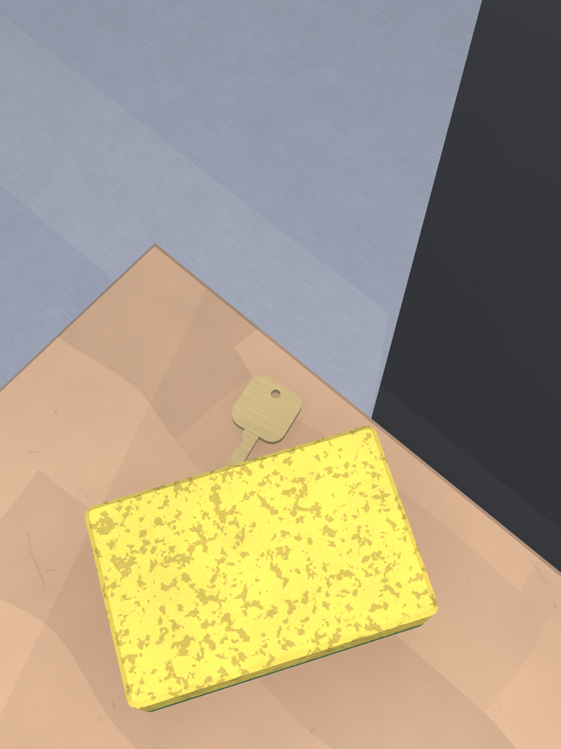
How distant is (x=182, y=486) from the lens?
1.151 feet

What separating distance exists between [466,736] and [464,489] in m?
0.964

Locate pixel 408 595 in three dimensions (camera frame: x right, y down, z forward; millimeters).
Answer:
(46, 79, 336)

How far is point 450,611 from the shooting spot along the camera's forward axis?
1.209ft

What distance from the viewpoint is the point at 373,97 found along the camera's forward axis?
1.564 m

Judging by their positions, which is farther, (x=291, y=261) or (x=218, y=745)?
(x=291, y=261)

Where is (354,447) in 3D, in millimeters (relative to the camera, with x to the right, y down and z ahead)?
(28, 28, 356)

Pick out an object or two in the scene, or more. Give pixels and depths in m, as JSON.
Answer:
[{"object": "key", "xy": [263, 415], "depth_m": 0.395}]

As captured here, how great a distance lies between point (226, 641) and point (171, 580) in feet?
0.096

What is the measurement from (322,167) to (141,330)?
115.1cm

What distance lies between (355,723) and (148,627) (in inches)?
3.48

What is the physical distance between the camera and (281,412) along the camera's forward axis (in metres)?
0.395

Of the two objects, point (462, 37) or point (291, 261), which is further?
point (462, 37)

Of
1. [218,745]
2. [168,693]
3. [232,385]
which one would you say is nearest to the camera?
[168,693]

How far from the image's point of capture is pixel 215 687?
33.9 centimetres

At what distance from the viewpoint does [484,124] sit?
0.685m

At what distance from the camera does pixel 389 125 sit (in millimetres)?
1543

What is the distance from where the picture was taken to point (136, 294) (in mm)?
420
